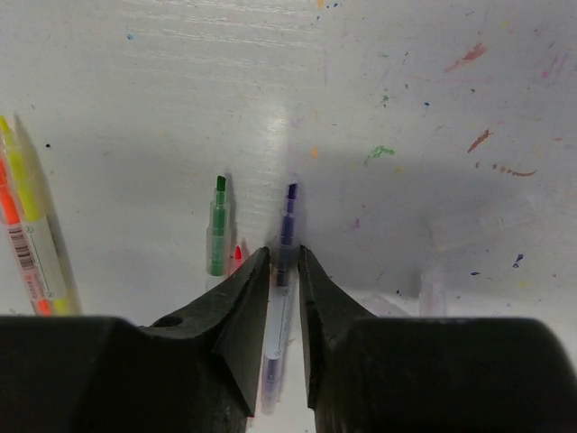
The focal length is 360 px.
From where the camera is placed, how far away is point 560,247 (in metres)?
0.13

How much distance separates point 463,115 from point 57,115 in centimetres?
14.9

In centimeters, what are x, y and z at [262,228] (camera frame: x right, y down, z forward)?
(-1.4, 0.6, 14.7)

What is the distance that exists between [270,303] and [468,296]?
0.09 metres

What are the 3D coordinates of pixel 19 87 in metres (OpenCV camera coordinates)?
(-0.105, -0.049, 0.134)

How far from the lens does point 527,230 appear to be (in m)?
0.13

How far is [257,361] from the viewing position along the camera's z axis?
12.6cm

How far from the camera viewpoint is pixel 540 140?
0.366 ft

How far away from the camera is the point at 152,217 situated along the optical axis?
15.4 cm

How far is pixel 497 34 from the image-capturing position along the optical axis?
0.328 feet

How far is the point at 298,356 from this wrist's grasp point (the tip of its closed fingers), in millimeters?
65

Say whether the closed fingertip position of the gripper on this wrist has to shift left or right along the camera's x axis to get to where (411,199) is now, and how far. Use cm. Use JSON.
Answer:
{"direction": "right", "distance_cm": 4.8}

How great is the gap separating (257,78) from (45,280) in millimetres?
154

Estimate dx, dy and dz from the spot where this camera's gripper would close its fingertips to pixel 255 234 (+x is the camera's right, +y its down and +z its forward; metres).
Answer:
(-0.012, -0.010, 0.000)

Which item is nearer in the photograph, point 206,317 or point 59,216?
point 206,317

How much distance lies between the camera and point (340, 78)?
0.11m

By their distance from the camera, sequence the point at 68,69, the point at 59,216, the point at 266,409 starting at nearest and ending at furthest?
the point at 68,69 → the point at 59,216 → the point at 266,409

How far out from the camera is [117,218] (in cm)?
15.8

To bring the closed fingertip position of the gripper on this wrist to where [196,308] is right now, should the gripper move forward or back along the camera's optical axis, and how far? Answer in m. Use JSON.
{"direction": "back", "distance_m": 0.063}

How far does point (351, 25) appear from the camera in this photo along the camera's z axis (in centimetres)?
10.5

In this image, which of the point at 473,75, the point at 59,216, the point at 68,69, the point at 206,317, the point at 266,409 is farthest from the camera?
the point at 266,409

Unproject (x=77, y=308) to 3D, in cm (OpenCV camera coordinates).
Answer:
(-12.2, 5.2, 19.5)

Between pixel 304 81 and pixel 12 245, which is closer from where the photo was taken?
pixel 304 81

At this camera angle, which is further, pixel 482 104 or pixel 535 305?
pixel 535 305

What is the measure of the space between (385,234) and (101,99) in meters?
0.12

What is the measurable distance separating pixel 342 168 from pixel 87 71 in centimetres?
9.8

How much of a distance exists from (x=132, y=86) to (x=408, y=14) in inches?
3.73
